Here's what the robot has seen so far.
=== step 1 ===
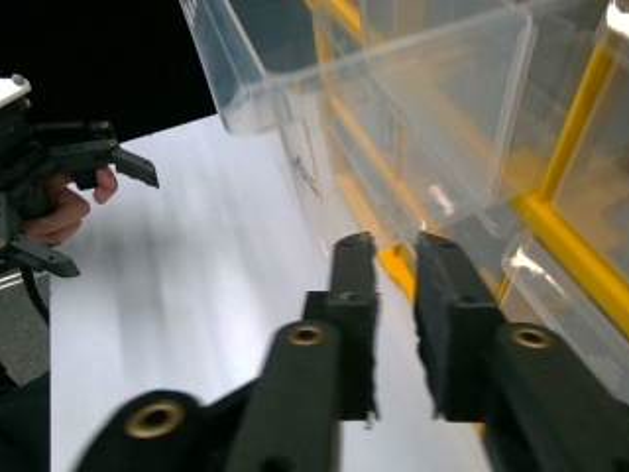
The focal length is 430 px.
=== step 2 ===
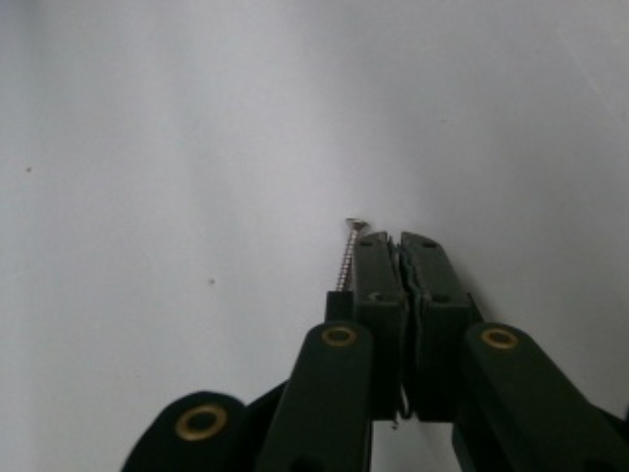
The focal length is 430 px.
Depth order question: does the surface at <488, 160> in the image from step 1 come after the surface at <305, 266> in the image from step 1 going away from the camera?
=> No.
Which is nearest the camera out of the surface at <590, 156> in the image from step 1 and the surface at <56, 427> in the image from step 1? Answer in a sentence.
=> That would be the surface at <590, 156> in the image from step 1.
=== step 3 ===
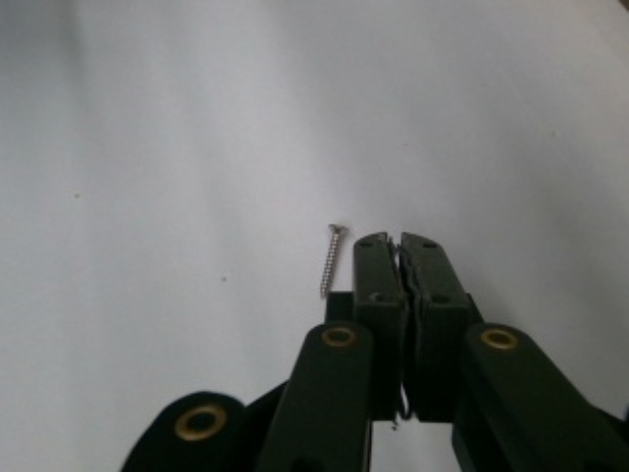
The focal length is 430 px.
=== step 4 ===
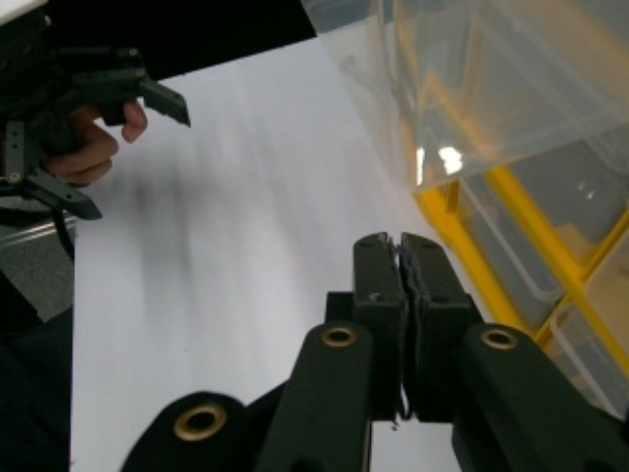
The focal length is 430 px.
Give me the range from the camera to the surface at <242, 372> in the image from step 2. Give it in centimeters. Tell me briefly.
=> 11.1 cm from the camera.
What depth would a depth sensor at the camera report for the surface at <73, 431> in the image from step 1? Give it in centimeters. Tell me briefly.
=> 35.8 cm, roughly.
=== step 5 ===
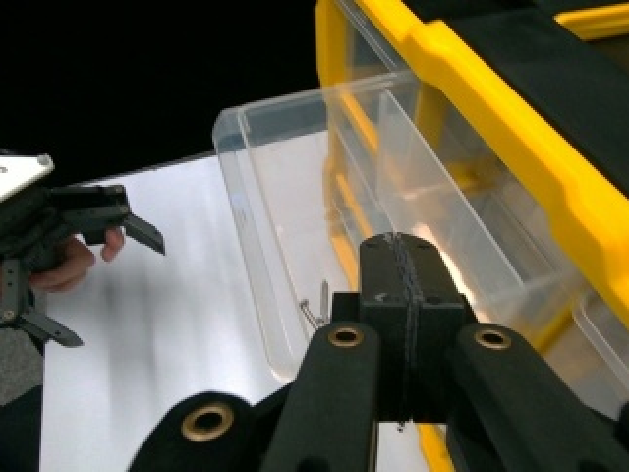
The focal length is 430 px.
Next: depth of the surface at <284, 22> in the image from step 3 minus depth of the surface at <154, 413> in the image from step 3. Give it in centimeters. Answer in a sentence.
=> It's 4.7 cm farther away.
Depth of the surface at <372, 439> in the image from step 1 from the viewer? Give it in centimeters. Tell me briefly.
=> Roughly 31.5 cm from the viewpoint.
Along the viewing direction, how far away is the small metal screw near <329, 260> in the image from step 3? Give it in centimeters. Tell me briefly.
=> About 14.3 cm.
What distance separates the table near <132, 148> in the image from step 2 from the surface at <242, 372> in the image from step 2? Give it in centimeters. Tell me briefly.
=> Around 7.8 cm.
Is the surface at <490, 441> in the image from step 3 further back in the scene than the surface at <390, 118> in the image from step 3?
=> No.
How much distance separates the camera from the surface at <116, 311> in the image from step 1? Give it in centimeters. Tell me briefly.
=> Somewhere near 42.2 cm.
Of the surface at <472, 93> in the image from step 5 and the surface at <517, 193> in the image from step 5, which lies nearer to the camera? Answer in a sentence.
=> That's the surface at <472, 93> in the image from step 5.
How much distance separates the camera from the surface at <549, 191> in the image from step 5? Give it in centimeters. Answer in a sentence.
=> That's 13.0 cm.
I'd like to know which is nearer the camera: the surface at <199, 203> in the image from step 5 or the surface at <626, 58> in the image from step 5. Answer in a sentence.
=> That's the surface at <626, 58> in the image from step 5.
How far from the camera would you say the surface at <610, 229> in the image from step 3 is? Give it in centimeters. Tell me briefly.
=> 12.9 cm from the camera.
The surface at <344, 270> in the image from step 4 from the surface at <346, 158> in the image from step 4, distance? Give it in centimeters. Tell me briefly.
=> Roughly 12.6 cm in a straight line.
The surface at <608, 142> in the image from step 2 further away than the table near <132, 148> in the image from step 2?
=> No.
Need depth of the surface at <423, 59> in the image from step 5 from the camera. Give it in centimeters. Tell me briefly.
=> 17.7 cm.
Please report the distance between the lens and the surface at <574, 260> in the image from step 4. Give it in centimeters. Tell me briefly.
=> 19.1 cm or so.
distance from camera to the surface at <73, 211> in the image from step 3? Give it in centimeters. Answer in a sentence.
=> The depth is 17.1 cm.
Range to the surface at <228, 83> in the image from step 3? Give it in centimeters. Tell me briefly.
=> Approximately 17.9 cm.
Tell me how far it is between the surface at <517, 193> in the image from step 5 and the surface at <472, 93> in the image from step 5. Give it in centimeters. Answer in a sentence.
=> They're about 10.7 cm apart.
